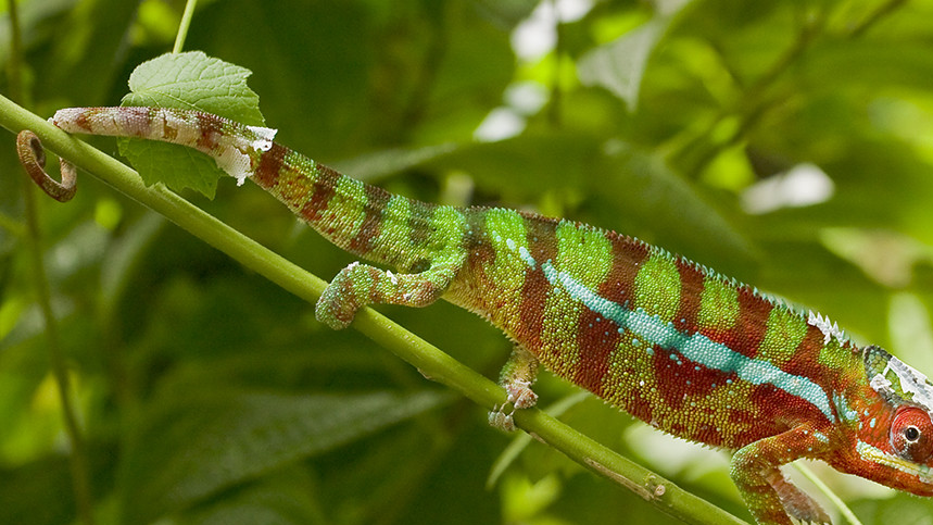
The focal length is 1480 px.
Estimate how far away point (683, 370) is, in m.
0.494
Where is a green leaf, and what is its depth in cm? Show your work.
Location: (240, 441)
Endpoints: (120, 474), (445, 396)
Size in pixels = sqrt((445 - 120)^2 + (474 - 396)^2) = 334 px
Real size ≈ 12.5 cm
Distance = focal length * real size / size in pixels = 1480 * 12.5 / 334 = 55.4 cm
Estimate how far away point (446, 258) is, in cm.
50.7
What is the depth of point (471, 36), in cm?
71.8
